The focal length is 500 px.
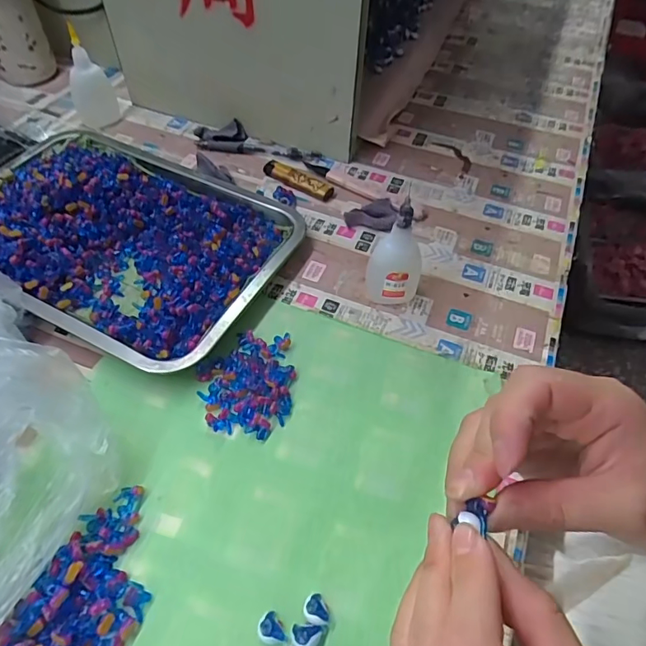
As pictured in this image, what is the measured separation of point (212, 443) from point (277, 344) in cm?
9.4

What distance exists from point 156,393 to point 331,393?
0.13 metres

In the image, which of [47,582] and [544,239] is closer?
[47,582]

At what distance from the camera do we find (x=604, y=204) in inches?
62.36

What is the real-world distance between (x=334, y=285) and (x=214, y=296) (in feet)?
0.35

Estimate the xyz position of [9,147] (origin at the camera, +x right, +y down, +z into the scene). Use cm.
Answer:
(-33.6, -18.8, 53.0)

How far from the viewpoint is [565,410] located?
0.18m

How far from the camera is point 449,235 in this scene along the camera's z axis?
492 millimetres

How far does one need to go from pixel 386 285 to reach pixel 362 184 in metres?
0.17

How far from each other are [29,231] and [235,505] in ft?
0.99

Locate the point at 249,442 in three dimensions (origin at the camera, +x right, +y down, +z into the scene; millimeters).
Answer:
(-52, 84, 348)

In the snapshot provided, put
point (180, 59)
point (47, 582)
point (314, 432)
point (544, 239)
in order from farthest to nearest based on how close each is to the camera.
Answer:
point (180, 59) → point (544, 239) → point (314, 432) → point (47, 582)

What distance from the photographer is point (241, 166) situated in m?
0.55

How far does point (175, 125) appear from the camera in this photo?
23.75 inches

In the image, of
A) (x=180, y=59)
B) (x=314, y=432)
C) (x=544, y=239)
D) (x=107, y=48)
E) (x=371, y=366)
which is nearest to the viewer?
(x=314, y=432)

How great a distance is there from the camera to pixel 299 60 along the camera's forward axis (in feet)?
1.67

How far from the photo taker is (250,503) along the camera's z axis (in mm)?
322

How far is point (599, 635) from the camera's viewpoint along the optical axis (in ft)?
1.01

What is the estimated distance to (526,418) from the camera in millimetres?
174

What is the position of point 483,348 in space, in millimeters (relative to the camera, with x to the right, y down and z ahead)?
(131, 21, 405)

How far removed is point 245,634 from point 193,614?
0.107ft

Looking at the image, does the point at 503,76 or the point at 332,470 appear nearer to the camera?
the point at 332,470

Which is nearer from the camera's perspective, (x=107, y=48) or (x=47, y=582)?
(x=47, y=582)
